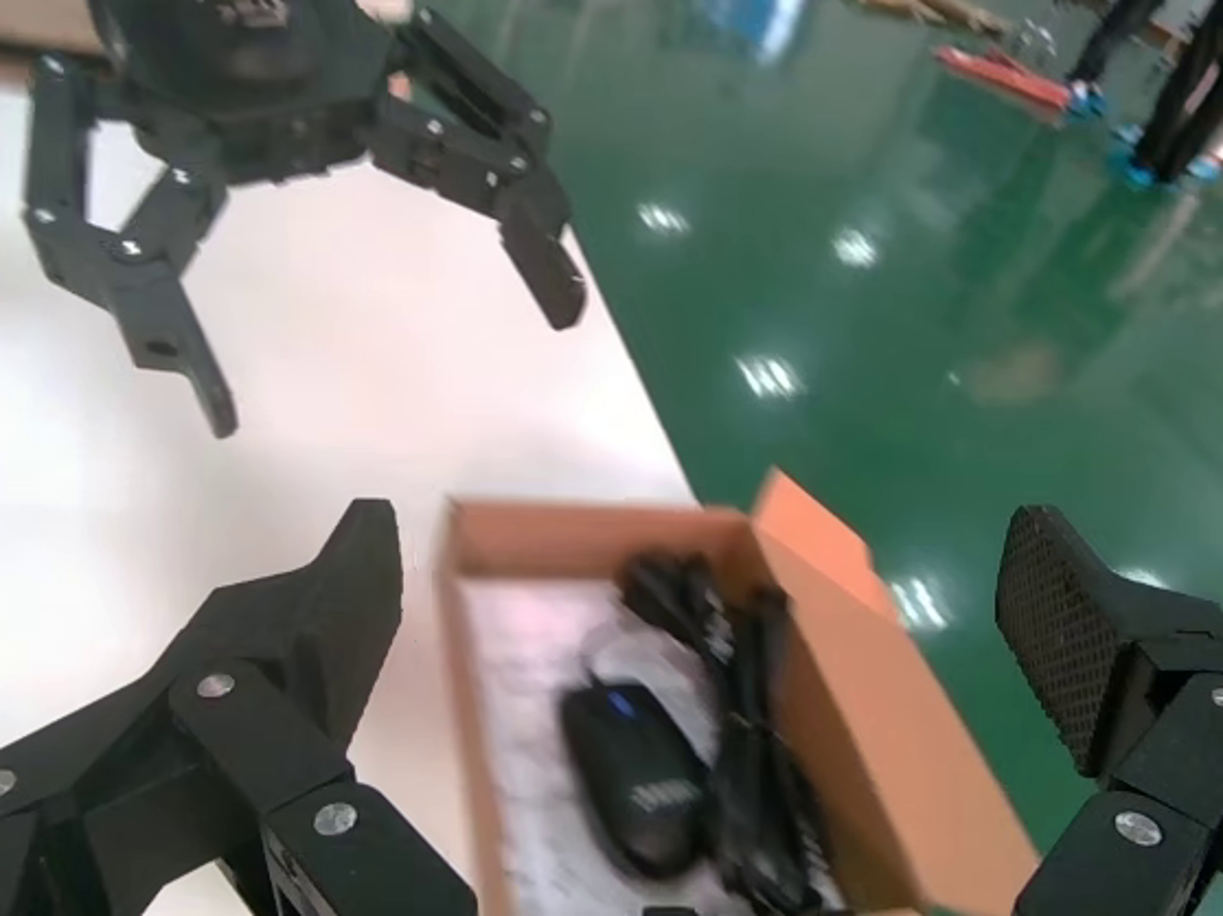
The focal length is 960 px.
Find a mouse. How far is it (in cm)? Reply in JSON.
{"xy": [634, 772], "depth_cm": 43.6}
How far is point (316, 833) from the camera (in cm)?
8.0
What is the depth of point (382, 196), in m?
0.773
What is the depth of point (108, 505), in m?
0.491
